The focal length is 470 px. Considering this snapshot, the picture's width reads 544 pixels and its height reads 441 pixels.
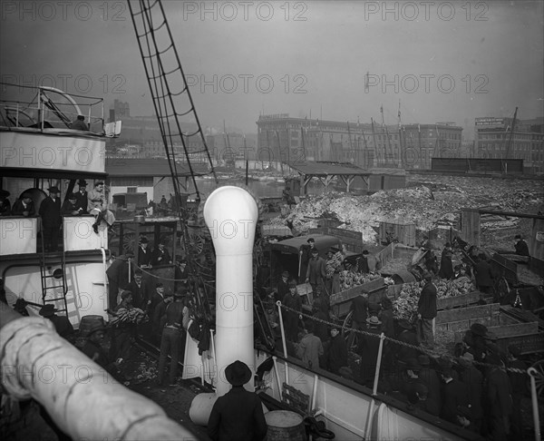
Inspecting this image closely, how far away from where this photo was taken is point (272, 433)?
5.43m

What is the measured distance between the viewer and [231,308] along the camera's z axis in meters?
6.36

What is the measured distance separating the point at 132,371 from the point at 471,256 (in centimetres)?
1032

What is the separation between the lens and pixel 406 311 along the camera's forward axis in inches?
469

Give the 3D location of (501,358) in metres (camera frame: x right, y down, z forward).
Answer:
(3.13, 1.88, 6.40)

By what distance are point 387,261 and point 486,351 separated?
9622mm

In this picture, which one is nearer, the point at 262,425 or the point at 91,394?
the point at 91,394

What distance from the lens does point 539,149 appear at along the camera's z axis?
42688mm

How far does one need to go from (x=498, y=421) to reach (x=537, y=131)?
45.5 metres

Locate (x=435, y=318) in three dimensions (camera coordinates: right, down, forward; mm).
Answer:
(3446, 2071, 9898)

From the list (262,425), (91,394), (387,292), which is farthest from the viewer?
(387,292)

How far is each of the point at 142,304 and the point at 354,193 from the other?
24472mm

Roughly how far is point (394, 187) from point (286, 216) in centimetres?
1236

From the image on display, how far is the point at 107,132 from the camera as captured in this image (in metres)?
10.8

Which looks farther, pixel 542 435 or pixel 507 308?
pixel 507 308

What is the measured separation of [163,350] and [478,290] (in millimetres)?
8234

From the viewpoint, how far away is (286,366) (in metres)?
6.92

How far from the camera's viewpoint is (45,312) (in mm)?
7598

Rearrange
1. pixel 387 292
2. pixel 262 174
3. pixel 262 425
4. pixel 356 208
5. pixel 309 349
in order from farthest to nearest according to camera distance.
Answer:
pixel 262 174 → pixel 356 208 → pixel 387 292 → pixel 309 349 → pixel 262 425

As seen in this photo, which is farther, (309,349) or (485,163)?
(485,163)

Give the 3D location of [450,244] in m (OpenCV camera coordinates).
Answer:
(6.77, 0.91, 17.86)

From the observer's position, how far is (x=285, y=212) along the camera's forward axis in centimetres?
2948

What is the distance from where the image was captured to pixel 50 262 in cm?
967
